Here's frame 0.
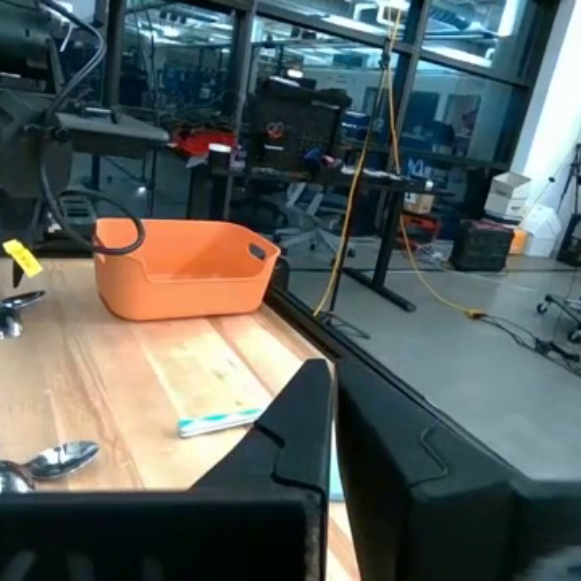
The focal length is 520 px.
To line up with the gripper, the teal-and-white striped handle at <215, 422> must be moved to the right in this image.
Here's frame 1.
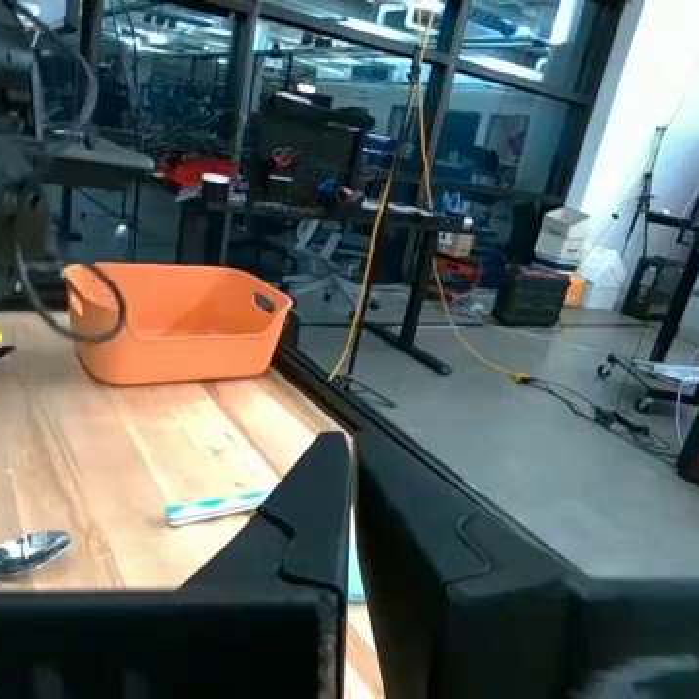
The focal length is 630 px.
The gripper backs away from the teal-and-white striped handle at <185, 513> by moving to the right.
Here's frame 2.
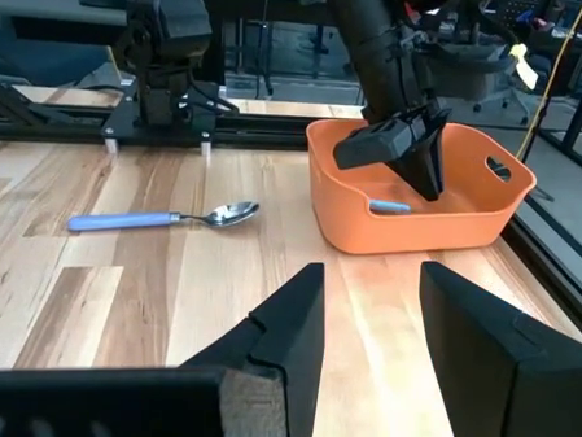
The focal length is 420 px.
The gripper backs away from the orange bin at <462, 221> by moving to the left.
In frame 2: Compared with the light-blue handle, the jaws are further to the right in the image.
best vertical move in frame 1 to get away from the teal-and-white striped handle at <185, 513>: up
